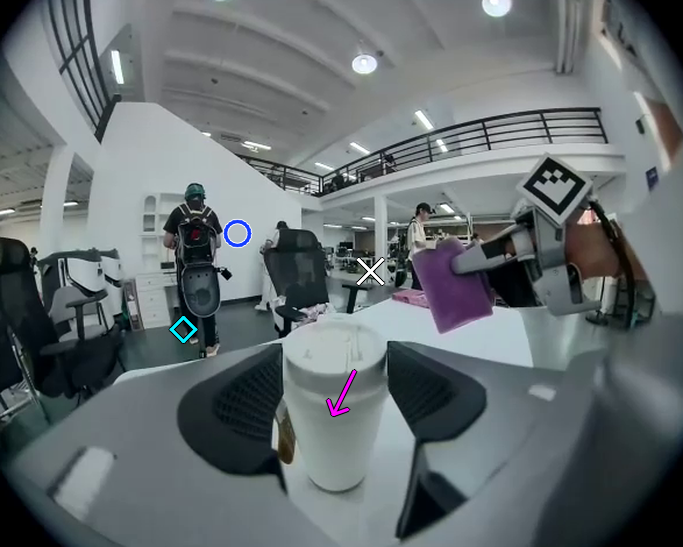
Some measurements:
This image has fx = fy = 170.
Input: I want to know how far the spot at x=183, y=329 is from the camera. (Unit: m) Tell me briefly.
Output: Along the camera's viewing axis, the spot at x=183, y=329 is 1.80 metres out.
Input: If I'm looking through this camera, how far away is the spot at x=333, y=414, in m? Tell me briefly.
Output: Looking through the camera, the spot at x=333, y=414 is about 0.09 metres away.
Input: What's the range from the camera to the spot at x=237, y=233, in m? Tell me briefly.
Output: From the lens, the spot at x=237, y=233 is about 2.87 metres away.
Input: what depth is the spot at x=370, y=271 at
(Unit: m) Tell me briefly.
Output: Looking through the camera, the spot at x=370, y=271 is about 5.49 metres away.
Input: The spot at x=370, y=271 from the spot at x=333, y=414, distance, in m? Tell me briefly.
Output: Going straight from the spot at x=370, y=271 to the spot at x=333, y=414 covers 5.48 metres.
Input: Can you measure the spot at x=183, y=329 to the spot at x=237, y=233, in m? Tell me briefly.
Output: The 3D distance between the spot at x=183, y=329 and the spot at x=237, y=233 comes to 1.86 metres.
